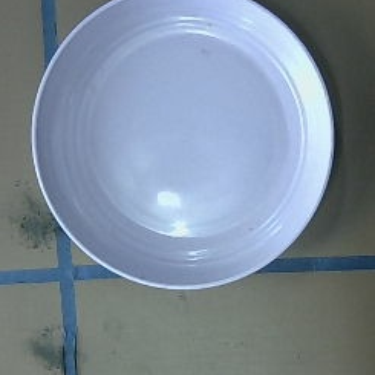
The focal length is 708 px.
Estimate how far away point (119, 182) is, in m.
0.487
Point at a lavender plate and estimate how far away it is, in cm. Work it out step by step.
Location: (182, 133)
Opposite edges: (31, 137), (334, 137)
Span in pixels = 334 - 31 = 303 px
True span ~ 19.9 cm
Distance = focal length * true span / span in pixels = 708 * 19.9 / 303 = 46.5 cm
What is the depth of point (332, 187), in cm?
48.0
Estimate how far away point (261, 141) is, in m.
0.479
